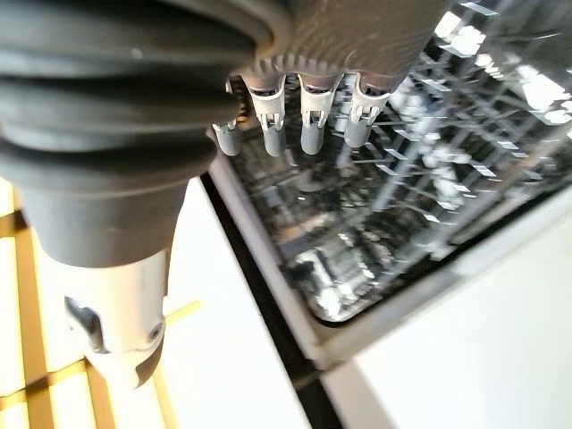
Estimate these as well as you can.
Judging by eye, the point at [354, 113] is 148 mm from the camera.
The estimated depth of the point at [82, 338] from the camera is 80 mm.
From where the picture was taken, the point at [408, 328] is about 293 mm away.
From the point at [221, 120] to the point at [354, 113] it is 103 mm.
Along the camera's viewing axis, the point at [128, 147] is 55 mm out.
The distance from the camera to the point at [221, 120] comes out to 68 mm.
